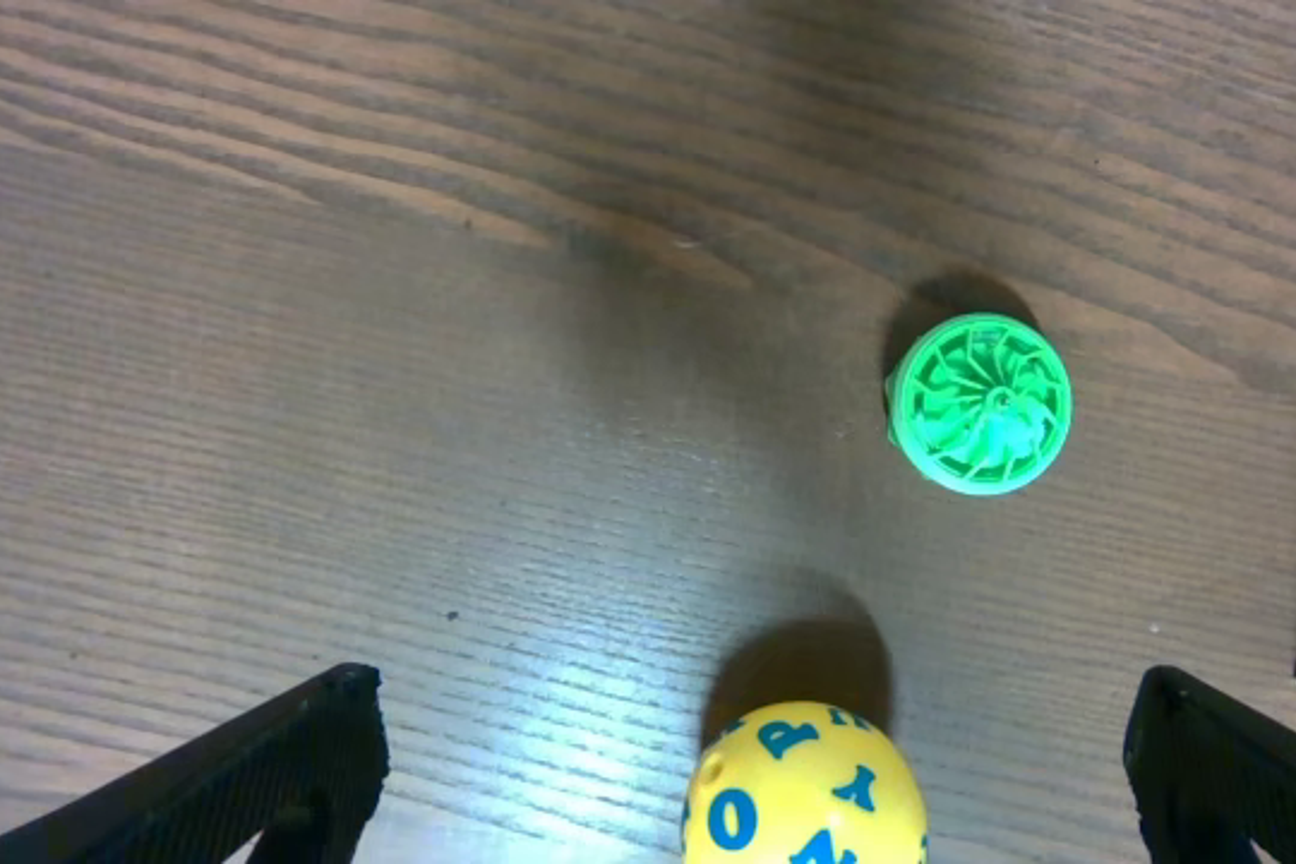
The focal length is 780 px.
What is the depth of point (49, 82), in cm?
23.1
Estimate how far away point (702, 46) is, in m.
0.24
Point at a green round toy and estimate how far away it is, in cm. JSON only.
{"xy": [975, 385], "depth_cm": 22.1}
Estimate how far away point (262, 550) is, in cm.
23.6
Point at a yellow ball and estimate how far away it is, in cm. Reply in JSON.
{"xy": [800, 793], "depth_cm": 18.8}
